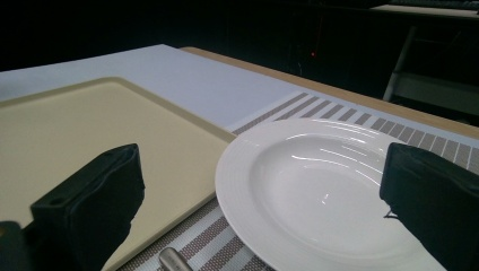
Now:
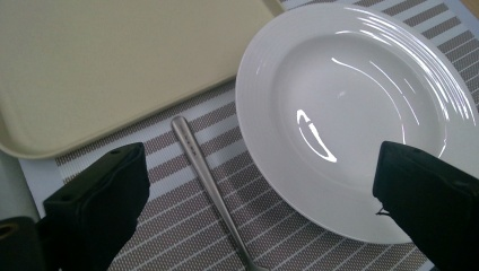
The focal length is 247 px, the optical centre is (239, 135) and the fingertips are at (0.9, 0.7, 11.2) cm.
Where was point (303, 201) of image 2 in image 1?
out of view
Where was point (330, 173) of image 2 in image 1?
[335, 249]
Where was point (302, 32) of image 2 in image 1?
[258, 144]
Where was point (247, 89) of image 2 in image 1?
[229, 195]
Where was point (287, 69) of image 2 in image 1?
[258, 173]
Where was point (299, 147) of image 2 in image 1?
[297, 233]
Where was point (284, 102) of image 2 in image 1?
[266, 199]
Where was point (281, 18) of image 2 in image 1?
[237, 140]
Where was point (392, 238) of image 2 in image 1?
out of view
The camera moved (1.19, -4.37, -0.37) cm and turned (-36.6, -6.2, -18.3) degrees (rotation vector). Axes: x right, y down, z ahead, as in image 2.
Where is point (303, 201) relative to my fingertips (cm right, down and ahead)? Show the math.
Same point in image 1: out of view, so can't triangulate
Depth ~ 17.1 cm
Right of the camera = (x - centre x) * depth / focal length = (303 - 239) * 17.1 / 247 = 4.4 cm
Down from the camera = (y - centre y) * depth / focal length = (201 - 135) * 17.1 / 247 = 4.6 cm
From the fingertips = (right, down, depth) - fingertips = (4.4, 4.6, 17.1) - (0.9, 0.7, 11.2) = (3.5, 3.9, 5.9) cm
If I closed now, would that point be between the fingertips? no
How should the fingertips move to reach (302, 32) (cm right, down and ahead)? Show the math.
Same point in image 1: (258, 144)
Lens distortion: small
With the camera's turn undone = (258, 144) rotated by (36.6, 6.2, 18.3) degrees = (317, -20)
Shift in y = -20 - 32 = -52 px
Pixels from centre = -20 - 135 = -155 px
Depth = (focal length * move down - pixels from centre * move ahead) / shift = (247 * (-4.37) - (-155) * (-0.37)) / (-52) = (-1079.39 - 57.35) / (-52) = -1136.74 / (-52) = 21.9 cm
Right of the camera = (x - centre x) * depth / focal length = (302 - 239) * 21.9 / 247 = 5.6 cm
Down from the camera = (y - centre y) * depth / focal length = (32 - 135) * 21.9 / 247 = -9.1 cm
From the fingertips = (right, down, depth) - fingertips = (5.6, -9.1, 21.9) - (0.9, 0.7, 11.2) = (4.7, -9.8, 10.7) cm
If I closed now, would that point be between the fingertips? no
